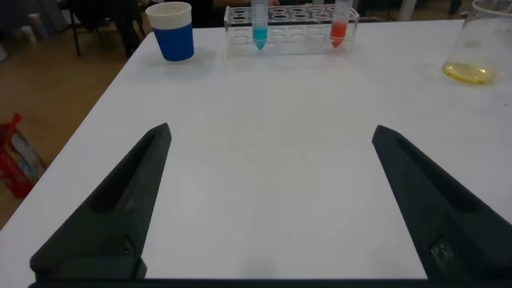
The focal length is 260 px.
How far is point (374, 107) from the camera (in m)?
0.371
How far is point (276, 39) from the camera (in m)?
0.517
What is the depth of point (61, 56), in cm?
224.6
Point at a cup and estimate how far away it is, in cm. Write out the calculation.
Pixel: (171, 39)
Edge pixels: (155, 32), (191, 30)
Size in the image = sqrt((191 - 155)**2 + (32 - 30)**2) = 36 px
Physical size ~ 6.2 cm
Distance = focal length * physical size / size in the image = 260 * 6.2 / 36 = 44.8 cm
